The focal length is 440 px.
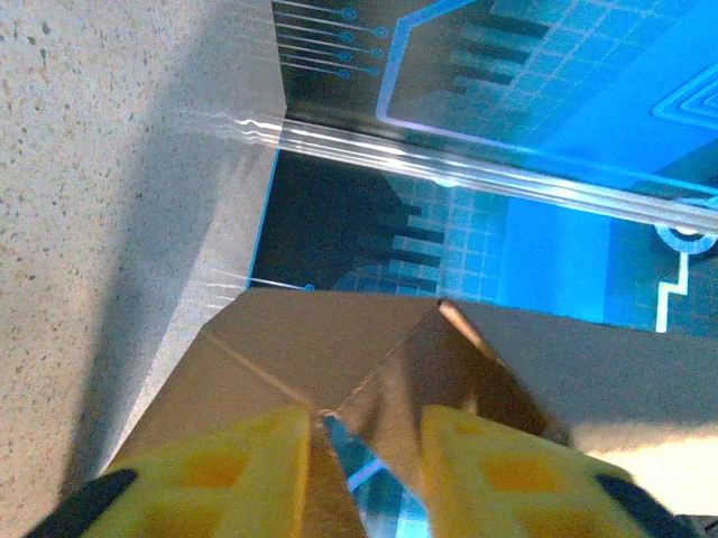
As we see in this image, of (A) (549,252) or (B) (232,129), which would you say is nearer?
(B) (232,129)

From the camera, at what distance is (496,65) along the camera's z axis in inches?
20.44

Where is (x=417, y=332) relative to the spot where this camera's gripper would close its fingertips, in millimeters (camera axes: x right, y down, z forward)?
(15, -17, 28)

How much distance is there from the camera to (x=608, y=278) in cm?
76.9

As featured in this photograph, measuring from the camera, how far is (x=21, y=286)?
0.566ft

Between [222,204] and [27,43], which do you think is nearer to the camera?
[27,43]

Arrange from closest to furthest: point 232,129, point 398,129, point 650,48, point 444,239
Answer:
point 232,129 < point 650,48 < point 398,129 < point 444,239

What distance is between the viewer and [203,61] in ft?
1.037

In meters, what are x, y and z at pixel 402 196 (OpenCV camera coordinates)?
(0.075, -0.124, 0.759)

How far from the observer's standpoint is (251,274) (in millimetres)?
711

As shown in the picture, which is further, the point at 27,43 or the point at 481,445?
the point at 27,43

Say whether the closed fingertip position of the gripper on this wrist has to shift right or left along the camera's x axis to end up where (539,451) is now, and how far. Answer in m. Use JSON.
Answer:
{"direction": "right", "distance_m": 0.028}

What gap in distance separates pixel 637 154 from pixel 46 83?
2.398 feet

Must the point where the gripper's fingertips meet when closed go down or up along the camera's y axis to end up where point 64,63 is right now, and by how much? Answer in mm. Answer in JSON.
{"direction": "up", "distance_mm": 116}

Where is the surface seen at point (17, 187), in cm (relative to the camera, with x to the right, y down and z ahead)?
(-12.7, -3.0, 16.0)

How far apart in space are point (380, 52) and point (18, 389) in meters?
0.497

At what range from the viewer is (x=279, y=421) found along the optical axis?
0.264ft

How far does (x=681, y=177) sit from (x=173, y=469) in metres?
0.856

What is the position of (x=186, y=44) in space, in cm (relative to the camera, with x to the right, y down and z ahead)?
(-11.2, -14.6, 28.1)

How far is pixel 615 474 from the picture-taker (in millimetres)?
62

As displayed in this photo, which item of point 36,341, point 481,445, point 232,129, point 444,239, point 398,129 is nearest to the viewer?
point 481,445

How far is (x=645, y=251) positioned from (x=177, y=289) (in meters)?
0.794

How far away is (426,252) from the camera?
74.8 cm

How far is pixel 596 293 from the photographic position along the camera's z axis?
0.763 metres

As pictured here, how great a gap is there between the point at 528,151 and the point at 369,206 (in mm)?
273

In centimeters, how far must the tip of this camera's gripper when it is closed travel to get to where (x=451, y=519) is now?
3.2

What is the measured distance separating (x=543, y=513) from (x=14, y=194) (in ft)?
0.631
